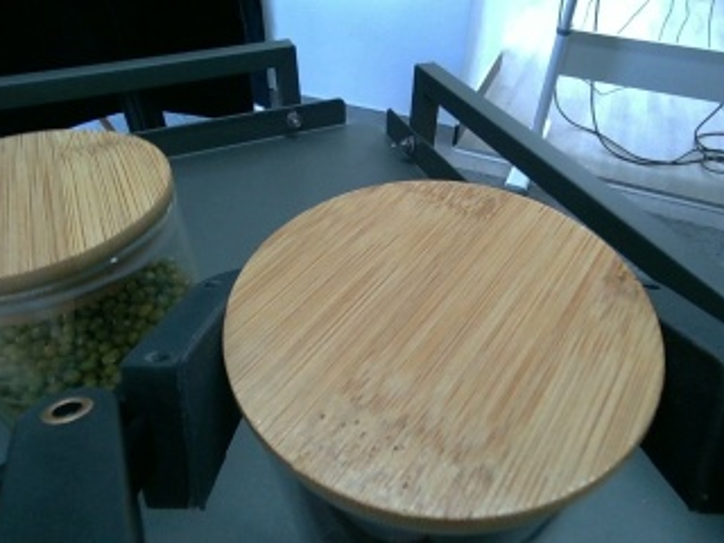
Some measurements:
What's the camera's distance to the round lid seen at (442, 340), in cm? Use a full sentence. The depth of the round lid seen at (442, 340) is 7.1 cm.
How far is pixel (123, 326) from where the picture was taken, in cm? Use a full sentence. Relative to the camera, pixel (123, 326) sits at a depth of 12.2 cm.
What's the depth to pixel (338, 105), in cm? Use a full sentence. The depth of pixel (338, 105) is 32.1 cm.
